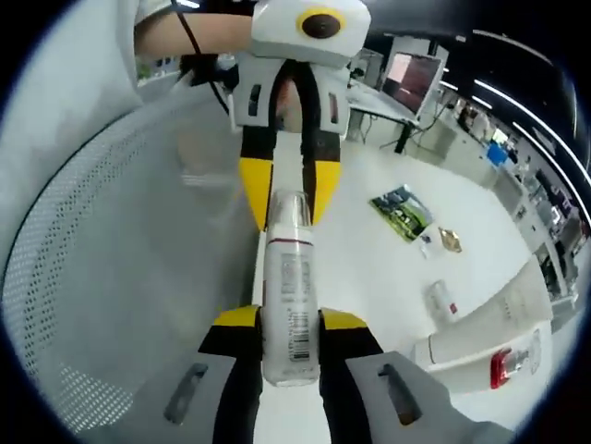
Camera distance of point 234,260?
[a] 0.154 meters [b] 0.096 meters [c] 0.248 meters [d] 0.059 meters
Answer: [c] 0.248 meters
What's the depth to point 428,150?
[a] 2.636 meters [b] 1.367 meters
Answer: [a] 2.636 meters
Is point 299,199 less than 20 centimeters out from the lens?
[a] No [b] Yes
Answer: [b] Yes
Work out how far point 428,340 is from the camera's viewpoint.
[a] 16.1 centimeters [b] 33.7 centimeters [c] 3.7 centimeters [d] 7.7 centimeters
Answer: [a] 16.1 centimeters
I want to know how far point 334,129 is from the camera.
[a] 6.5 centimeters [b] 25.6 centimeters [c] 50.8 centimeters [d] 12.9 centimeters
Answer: [d] 12.9 centimeters
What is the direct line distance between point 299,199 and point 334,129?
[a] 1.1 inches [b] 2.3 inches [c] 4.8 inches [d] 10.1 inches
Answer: [b] 2.3 inches
